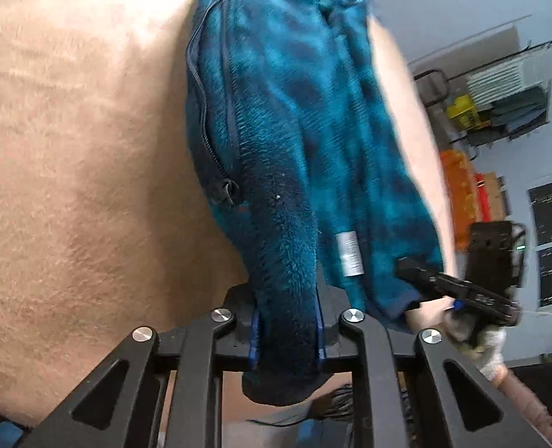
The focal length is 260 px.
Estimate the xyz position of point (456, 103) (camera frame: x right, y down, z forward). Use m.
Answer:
(1.714, -1.110, 1.817)

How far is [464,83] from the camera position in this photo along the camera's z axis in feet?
5.150

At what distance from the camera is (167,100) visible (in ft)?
0.457

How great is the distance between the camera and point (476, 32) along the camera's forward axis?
1.221 metres

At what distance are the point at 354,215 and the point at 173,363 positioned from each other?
16.8 centimetres

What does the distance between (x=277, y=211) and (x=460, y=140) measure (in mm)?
3377

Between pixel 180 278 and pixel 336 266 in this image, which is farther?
pixel 336 266

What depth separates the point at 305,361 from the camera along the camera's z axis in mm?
85

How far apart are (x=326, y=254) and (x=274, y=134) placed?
97 mm

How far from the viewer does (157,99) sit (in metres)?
0.135

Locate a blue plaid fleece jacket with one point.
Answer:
(284,112)

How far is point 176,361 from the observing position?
0.068 meters

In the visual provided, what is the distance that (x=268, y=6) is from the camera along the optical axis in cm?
17.3

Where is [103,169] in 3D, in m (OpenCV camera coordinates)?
(-0.091, -0.027, 0.112)

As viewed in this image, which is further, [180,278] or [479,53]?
[479,53]

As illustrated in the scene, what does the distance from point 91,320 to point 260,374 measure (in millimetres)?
85

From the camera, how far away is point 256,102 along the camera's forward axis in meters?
0.102

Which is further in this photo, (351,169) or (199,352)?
(351,169)
